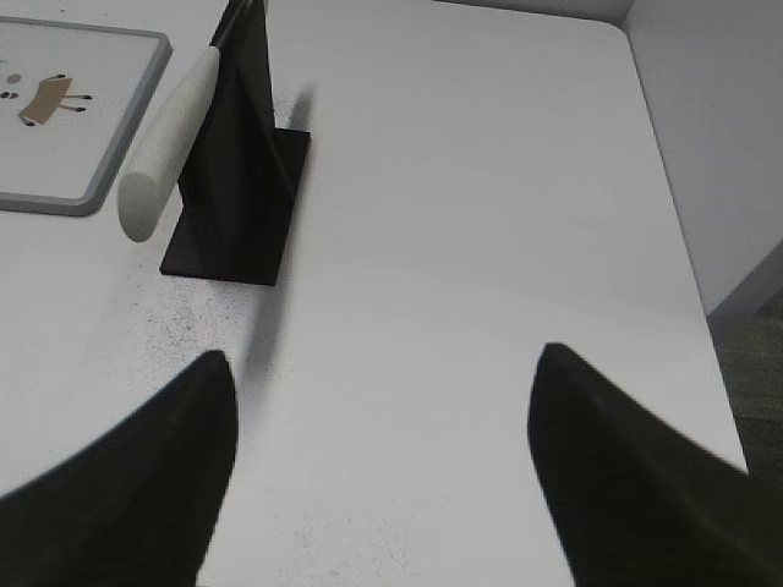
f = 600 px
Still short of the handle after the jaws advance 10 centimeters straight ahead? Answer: yes
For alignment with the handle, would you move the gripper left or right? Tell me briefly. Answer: Pretty sure it's left.
